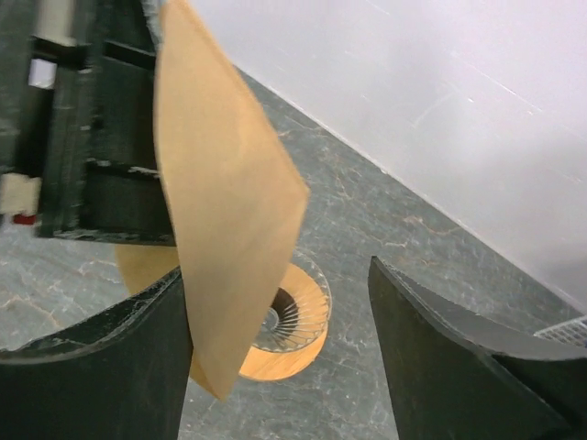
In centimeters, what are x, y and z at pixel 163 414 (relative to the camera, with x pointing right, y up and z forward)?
(-3.3, -5.0, 10.0)

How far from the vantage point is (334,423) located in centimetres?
47.9

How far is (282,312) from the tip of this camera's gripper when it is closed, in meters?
0.257

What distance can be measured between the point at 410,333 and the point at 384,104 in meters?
0.590

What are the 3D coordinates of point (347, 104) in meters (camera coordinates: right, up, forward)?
(0.092, 0.199, 0.679)

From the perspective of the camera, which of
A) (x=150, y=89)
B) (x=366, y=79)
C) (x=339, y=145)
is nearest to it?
(x=150, y=89)

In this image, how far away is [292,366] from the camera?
1.181ft

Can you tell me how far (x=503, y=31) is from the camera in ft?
1.565

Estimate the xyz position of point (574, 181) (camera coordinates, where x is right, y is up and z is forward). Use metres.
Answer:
(0.382, 0.052, 0.534)

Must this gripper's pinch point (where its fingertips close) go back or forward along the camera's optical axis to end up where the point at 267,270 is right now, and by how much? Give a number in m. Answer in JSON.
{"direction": "forward", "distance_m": 0.025}

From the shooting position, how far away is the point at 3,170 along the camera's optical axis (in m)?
0.089

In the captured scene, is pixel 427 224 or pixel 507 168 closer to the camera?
pixel 507 168

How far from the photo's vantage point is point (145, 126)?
0.439 feet

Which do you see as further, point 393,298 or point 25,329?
point 25,329

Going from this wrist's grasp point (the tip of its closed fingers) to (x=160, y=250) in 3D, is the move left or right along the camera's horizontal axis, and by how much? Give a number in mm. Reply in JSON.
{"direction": "left", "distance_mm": 44}

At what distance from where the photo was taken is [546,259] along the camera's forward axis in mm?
634

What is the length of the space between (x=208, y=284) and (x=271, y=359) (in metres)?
0.235

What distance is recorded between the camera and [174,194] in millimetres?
135

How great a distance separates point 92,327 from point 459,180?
641 mm

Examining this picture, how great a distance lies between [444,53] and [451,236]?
294mm

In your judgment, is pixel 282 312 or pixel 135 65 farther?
pixel 282 312

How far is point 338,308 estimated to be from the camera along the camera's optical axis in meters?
0.557

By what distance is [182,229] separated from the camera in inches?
5.44

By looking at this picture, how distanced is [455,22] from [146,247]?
1.699 feet

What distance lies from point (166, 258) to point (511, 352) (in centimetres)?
11.1

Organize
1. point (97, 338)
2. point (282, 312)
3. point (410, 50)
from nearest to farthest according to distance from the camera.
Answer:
1. point (97, 338)
2. point (282, 312)
3. point (410, 50)

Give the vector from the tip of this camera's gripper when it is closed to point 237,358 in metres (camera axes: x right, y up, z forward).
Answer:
(-0.021, -0.040, 0.015)
